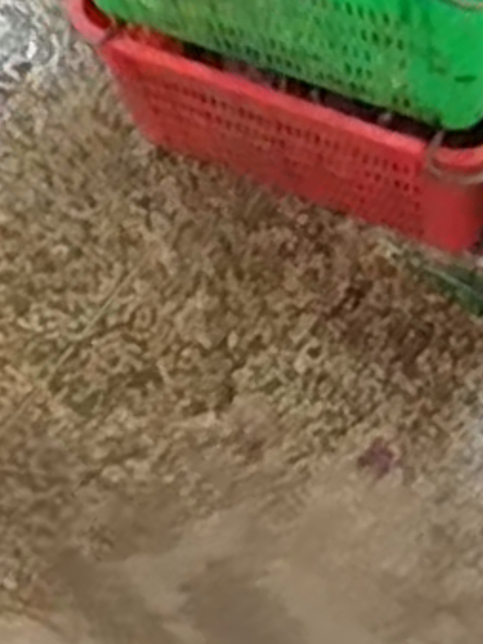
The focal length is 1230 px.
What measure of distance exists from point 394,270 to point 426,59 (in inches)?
16.51

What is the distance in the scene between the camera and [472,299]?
1.611 m

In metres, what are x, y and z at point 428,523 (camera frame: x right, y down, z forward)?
(0.228, 0.245, 1.499)

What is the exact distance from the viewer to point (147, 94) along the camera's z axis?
1587mm

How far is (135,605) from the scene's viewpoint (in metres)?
1.510

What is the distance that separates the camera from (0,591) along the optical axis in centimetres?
152.4

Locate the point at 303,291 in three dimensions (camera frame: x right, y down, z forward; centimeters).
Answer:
(8.3, -4.1, 163.5)

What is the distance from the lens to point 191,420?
1.568 m

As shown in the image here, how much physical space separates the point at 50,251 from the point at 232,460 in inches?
15.92

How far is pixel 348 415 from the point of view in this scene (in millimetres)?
1555

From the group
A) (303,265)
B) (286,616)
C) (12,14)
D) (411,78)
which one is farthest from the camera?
(12,14)

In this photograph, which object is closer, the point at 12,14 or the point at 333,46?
the point at 333,46

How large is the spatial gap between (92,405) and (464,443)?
47.7 cm

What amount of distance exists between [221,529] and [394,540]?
0.694 ft

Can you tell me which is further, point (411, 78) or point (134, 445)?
point (134, 445)

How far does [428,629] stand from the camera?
143.6 centimetres

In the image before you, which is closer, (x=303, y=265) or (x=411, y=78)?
(x=411, y=78)

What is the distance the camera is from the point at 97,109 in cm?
180.1

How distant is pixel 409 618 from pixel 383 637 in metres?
0.038

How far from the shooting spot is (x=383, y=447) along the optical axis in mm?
1539

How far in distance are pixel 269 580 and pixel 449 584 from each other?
0.215 meters

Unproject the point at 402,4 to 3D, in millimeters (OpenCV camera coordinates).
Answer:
(157, -310, 1181)

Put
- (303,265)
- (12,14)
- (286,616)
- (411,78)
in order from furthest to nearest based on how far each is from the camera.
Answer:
(12,14) → (303,265) → (286,616) → (411,78)
